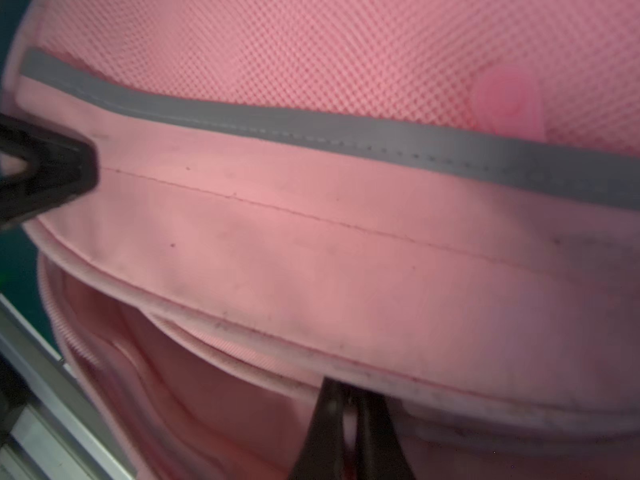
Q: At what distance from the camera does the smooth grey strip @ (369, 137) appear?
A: approx. 6.4 cm
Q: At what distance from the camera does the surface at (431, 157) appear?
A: approx. 6.0 cm
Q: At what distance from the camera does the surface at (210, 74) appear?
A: approx. 7.8 cm
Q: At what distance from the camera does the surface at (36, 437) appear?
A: approx. 18.7 cm
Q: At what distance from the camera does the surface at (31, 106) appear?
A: approx. 9.3 cm
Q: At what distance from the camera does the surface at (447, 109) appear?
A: approx. 5.8 cm
